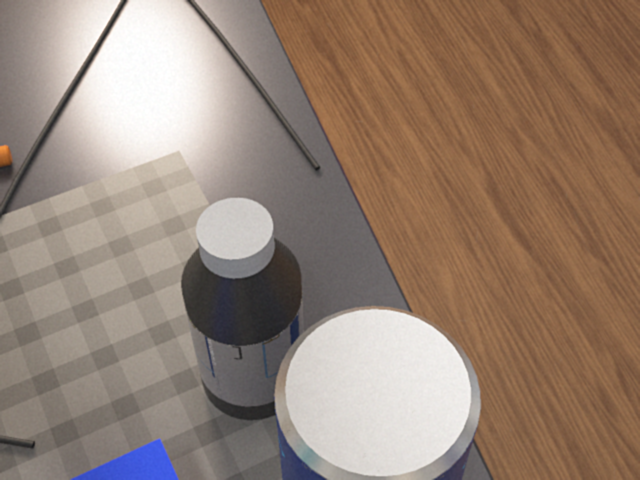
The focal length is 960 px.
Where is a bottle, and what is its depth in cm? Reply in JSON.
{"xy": [241, 306], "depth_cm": 38.3}
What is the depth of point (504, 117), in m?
1.45
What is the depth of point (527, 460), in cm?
112.9
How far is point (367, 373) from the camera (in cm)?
34.6
